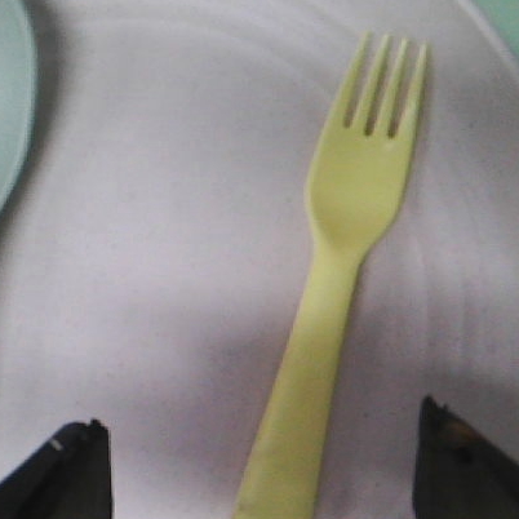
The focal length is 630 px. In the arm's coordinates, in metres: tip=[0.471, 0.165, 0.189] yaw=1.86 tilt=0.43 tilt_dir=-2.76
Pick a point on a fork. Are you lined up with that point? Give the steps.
Fork: at (323, 337)
Where the gripper would land: (270, 424)
Error right in the image ≈ 0.015 m
Error up in the image ≈ 0.023 m
Image right, in the arm's axes = (cos(yaw), sin(yaw)) = (cos(1.86), sin(1.86)) = (-0.285, 0.958)
Image up, in the arm's axes = (-sin(yaw), cos(yaw)) = (-0.958, -0.285)
Move = error right * image right + error up * image up = 0.015 * (-0.285, 0.958) + 0.023 * (-0.958, -0.285) = (-0.026, 0.008) m
Goal = tip + move = (0.471, 0.165) + (-0.026, 0.008) = (0.445, 0.173) m
Length of the move = sqrt((-0.026)^2 + 0.008^2) = 0.027 m
Lined up (within 0.02 m)? 0.027 >= 0.02, so no
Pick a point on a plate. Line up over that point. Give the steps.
Plate: at (150, 254)
Where the gripper would land: (270, 424)
Error right in the image ≈ -0.032 m
Error up in the image ≈ 0.047 m
Image right, in the arm's axes = (cos(yaw), sin(yaw)) = (cos(1.86), sin(1.86)) = (-0.285, 0.958)
Image up, in the arm's axes = (-sin(yaw), cos(yaw)) = (-0.958, -0.285)
Move = error right * image right + error up * image up = -0.032 * (-0.285, 0.958) + 0.047 * (-0.958, -0.285) = (-0.036, -0.044) m
Goal = tip + move = (0.471, 0.165) + (-0.036, -0.044) = (0.435, 0.121) m
Length of the move = sqrt((-0.036)^2 + (-0.044)^2) = 0.057 m
Already lined up (within 0.02 m)? 0.057 >= 0.02, so no
